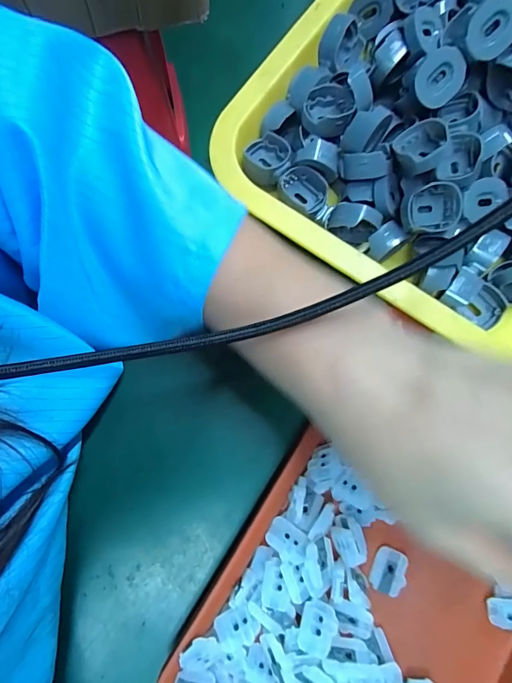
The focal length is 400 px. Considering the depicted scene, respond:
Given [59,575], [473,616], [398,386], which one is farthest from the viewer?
[473,616]

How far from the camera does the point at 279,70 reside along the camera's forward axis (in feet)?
0.796

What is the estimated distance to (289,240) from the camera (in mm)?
218

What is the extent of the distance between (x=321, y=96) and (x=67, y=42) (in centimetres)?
13.5

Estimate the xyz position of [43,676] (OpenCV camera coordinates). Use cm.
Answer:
(-9.9, 15.5, 17.5)

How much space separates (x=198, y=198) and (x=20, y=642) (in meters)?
0.213

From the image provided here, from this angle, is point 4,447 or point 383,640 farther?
point 383,640

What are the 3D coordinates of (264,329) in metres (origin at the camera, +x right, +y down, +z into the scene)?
(0.003, -0.004, 0.149)

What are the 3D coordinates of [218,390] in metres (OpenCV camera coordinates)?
(-0.024, 0.030, 0.238)

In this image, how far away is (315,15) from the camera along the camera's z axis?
0.253 meters

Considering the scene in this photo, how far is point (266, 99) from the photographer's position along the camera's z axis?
23.8 centimetres

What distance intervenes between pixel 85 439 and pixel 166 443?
4.7cm

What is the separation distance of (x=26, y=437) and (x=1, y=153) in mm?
118

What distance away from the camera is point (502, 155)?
243 mm

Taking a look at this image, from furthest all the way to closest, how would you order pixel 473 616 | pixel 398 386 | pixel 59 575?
pixel 473 616 → pixel 59 575 → pixel 398 386

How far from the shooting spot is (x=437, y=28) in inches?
9.09

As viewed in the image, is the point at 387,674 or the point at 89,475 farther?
the point at 89,475

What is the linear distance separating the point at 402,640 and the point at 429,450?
0.139m

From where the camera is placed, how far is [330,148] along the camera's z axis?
0.232 meters

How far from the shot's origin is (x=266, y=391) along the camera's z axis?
237 mm

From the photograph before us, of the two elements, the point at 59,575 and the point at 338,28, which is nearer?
the point at 59,575

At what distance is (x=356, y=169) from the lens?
0.228m

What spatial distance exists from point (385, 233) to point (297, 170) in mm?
63
